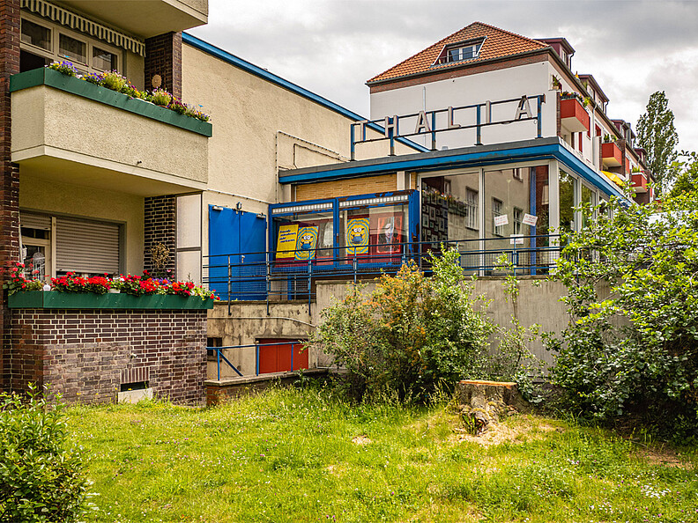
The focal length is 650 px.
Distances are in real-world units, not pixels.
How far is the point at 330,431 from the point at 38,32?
917 centimetres

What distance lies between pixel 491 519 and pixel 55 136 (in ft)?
28.6

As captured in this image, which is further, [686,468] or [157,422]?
[157,422]

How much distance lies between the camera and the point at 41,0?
1184 centimetres

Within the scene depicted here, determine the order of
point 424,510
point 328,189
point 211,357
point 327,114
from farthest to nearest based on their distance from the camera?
1. point 327,114
2. point 328,189
3. point 211,357
4. point 424,510

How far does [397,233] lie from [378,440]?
347 inches

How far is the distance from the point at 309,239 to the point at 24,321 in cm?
863

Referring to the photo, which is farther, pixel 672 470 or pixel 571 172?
pixel 571 172

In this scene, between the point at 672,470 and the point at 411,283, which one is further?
the point at 411,283

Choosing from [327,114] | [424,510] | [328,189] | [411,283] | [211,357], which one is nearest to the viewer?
[424,510]

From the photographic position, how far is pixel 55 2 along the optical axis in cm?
1227

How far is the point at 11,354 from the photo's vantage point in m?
10.4

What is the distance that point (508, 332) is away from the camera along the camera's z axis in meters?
11.0

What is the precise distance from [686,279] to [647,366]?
130 cm

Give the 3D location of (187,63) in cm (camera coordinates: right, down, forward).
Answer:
(-389, -476, 1579)

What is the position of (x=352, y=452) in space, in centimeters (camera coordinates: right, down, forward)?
(4, 224, 767)

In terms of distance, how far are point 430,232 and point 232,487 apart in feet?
35.1

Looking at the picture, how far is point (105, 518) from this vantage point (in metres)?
5.69

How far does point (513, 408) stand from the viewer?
30.4 ft

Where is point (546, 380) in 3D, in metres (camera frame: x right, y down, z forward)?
(2.91, 1.75, 9.58)

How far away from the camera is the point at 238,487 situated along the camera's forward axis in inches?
258

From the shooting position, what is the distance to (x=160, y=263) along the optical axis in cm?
1377

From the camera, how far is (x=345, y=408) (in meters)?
10.1
